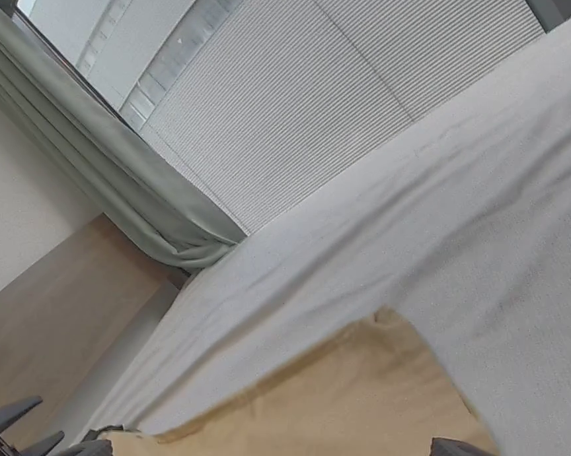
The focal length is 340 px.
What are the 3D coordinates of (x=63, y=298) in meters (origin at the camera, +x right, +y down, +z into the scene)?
(-0.759, 0.225, 1.014)

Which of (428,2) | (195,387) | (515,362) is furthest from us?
(428,2)

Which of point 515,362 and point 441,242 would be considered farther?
point 441,242

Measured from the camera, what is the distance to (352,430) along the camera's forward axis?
0.23 meters

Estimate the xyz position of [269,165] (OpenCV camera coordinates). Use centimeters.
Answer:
(-5.6, -23.3, 126.9)

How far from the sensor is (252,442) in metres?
0.29

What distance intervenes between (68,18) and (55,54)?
16.8cm

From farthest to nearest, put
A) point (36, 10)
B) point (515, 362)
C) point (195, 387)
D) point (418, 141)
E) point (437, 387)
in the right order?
1. point (36, 10)
2. point (418, 141)
3. point (195, 387)
4. point (437, 387)
5. point (515, 362)

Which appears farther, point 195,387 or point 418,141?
point 418,141

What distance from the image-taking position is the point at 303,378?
1.108ft

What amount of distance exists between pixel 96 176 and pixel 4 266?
1.583 feet

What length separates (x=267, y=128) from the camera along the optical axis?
120.9 centimetres

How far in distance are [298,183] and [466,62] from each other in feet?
2.30

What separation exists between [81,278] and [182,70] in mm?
838

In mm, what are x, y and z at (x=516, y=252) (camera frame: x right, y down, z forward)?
(203, 17, 268)

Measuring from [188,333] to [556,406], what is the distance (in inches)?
30.62

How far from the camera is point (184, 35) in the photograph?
1114 millimetres

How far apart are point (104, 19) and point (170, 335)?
120.3 cm

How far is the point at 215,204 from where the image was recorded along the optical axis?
133.5 cm

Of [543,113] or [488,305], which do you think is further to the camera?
[543,113]

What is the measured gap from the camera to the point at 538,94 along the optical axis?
479mm

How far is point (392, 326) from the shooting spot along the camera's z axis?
29.4cm

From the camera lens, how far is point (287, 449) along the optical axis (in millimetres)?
251
